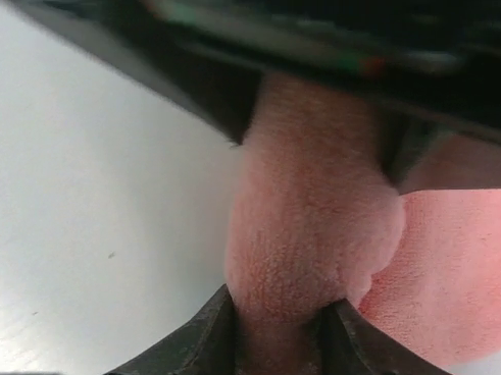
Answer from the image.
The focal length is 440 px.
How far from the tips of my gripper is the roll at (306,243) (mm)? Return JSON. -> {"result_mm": 39}
